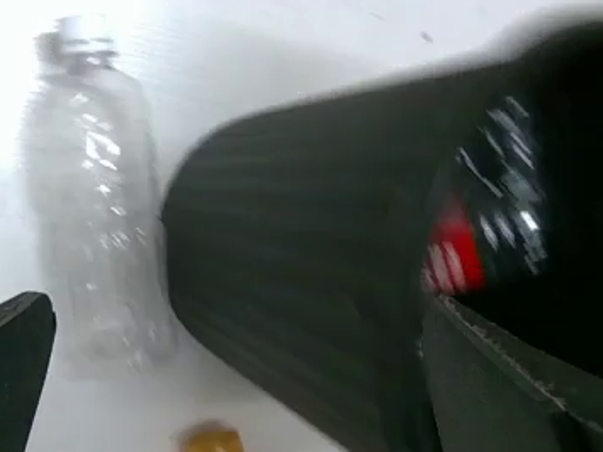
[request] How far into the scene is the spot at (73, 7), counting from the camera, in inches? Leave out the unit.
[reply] 15.8
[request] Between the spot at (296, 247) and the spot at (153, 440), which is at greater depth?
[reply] spot at (153, 440)
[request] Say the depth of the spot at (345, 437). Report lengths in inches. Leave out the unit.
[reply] 10.6
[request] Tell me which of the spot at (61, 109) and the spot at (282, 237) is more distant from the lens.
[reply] spot at (61, 109)
